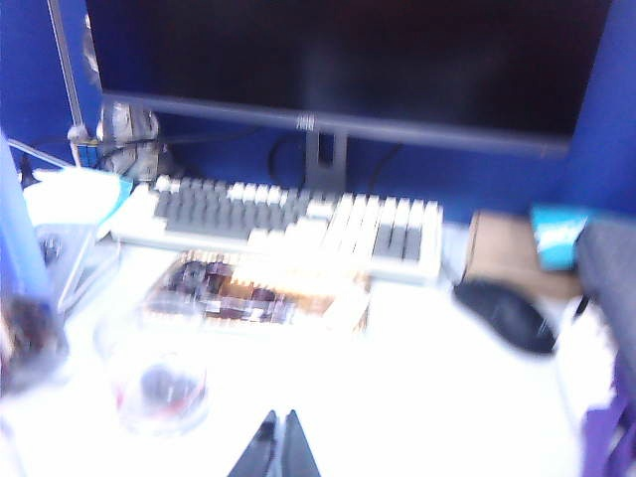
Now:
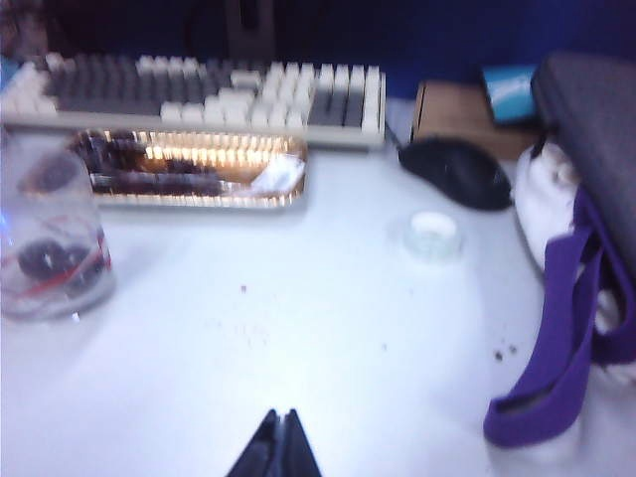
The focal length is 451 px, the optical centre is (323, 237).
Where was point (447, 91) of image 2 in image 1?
[499, 225]
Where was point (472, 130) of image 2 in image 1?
[521, 270]
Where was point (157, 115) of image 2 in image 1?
[245, 241]
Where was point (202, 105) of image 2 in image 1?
[283, 233]
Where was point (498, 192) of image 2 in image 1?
[543, 343]
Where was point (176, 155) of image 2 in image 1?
[261, 282]
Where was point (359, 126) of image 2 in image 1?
[416, 260]
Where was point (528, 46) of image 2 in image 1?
[575, 188]
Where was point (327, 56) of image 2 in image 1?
[390, 186]
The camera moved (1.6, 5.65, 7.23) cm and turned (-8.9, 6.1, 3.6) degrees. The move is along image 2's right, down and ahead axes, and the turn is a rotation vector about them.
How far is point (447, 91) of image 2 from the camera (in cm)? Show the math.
In image 1: (499, 225)
Lens distortion: small
Without the rotation = (499, 225) rotated by (8.9, -6.1, -3.6) degrees = (445, 146)
Shift in y = 146 - 91 = 55 px
Pixels from centre = 146 - 237 = -91 px
Depth = (focal length * move down - pixels from centre * move ahead) / shift = (451 * 5.65 - (-91) * 7.23) / 55 = (2548.15 - (-657.93)) / 55 = 3206.08 / 55 = 58.3 cm
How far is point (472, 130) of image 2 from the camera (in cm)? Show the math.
In image 1: (521, 270)
Lens distortion: small
Without the rotation = (521, 270) rotated by (8.9, -6.1, -3.6) degrees = (466, 189)
Shift in y = 189 - 130 = 59 px
Pixels from centre = 189 - 237 = -48 px
Depth = (focal length * move down - pixels from centre * move ahead) / shift = (451 * 5.65 - (-48) * 7.23) / 59 = (2548.15 - (-347.04)) / 59 = 2895.19 / 59 = 49.1 cm
